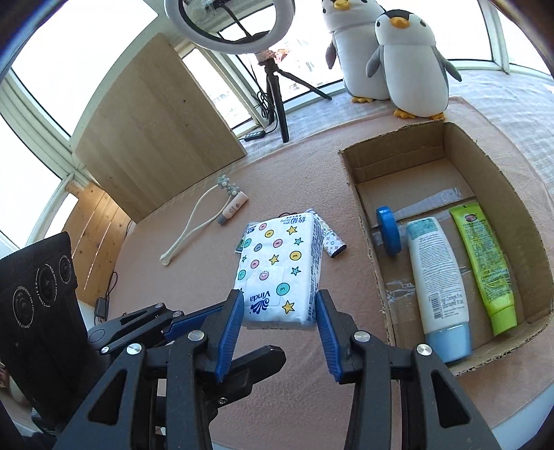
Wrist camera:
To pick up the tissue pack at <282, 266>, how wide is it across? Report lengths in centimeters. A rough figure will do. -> 5cm.
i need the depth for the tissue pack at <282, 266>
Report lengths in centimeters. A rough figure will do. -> 12cm.
